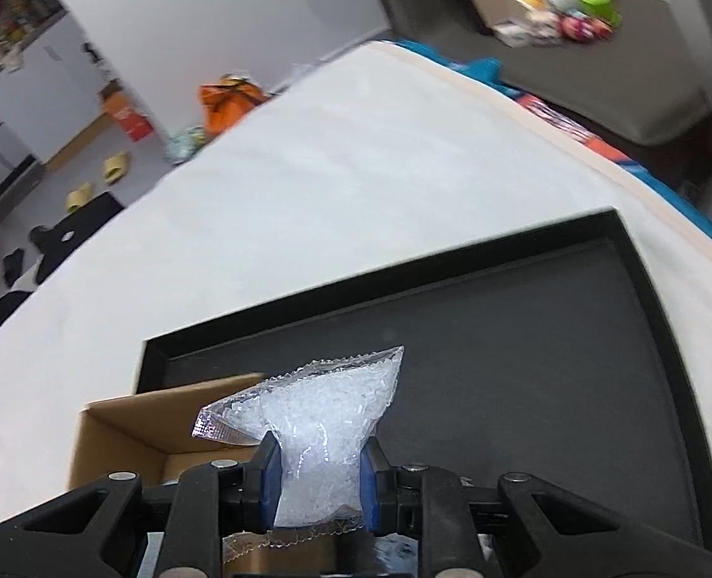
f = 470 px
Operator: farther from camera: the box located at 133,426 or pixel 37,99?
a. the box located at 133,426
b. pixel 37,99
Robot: b
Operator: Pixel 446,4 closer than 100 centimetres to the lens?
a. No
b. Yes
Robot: b
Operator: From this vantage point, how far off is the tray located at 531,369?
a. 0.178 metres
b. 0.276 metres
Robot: b
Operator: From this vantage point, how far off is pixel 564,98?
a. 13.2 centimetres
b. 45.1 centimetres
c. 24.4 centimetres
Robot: b
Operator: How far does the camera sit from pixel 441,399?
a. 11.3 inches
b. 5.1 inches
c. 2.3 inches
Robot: a
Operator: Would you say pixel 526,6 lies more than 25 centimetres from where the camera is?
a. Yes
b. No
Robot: a
